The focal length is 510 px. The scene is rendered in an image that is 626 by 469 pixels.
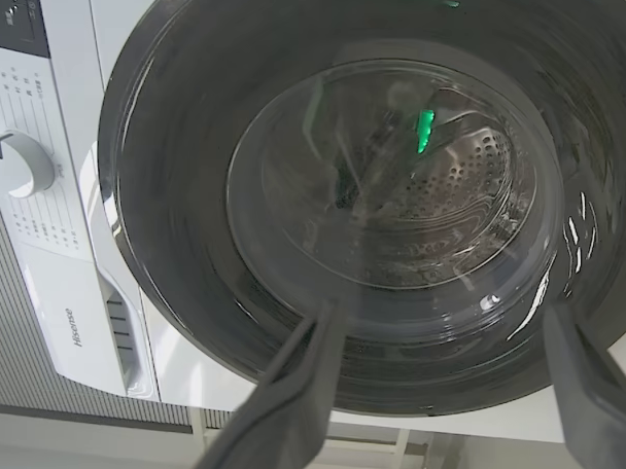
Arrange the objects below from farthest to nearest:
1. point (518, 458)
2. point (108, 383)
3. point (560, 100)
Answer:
1. point (518, 458)
2. point (108, 383)
3. point (560, 100)

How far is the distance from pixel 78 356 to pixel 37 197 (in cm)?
19.9

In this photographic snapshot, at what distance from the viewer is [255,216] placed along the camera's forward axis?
48.7 centimetres

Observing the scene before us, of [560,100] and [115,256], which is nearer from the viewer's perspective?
[560,100]

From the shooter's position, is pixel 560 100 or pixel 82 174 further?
pixel 82 174

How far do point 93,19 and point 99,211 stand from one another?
6.64 inches

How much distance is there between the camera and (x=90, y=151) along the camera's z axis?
46.0 cm

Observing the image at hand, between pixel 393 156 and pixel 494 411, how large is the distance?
12.85 inches

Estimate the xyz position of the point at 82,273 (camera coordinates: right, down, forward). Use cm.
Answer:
(-21.3, 3.7, 53.5)

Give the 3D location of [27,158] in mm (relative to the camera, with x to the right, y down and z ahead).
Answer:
(-229, -62, 468)

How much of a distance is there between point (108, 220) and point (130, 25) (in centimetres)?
15.4

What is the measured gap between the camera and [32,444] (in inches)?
83.13

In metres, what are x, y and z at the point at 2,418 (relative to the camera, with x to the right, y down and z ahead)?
(-1.200, 0.725, 2.254)

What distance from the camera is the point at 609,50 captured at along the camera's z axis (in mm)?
289

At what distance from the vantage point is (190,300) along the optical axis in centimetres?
49.1

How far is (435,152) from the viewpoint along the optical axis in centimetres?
43.5

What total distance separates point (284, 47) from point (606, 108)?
8.86 inches

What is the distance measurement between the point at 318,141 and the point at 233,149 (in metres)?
0.069

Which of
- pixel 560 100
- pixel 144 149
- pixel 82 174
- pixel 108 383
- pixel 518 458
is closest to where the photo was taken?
pixel 560 100

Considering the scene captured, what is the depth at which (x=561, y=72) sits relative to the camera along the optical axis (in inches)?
12.42

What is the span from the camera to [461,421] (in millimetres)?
572

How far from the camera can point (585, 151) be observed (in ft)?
1.156
